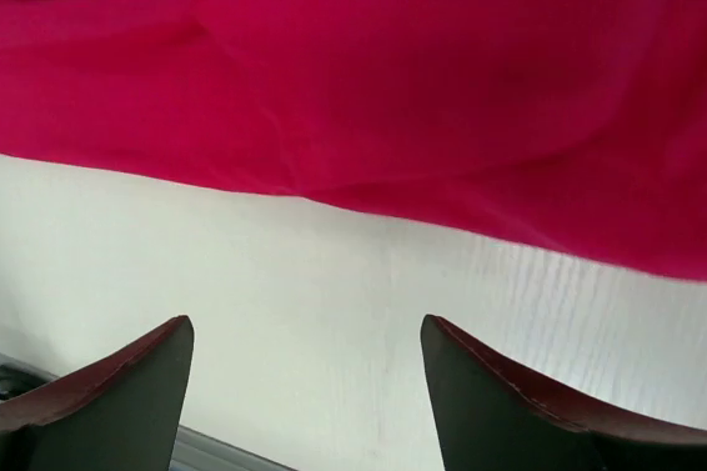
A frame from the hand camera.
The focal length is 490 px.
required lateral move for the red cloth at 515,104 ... Right.
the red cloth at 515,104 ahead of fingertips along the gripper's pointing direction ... 9 cm.
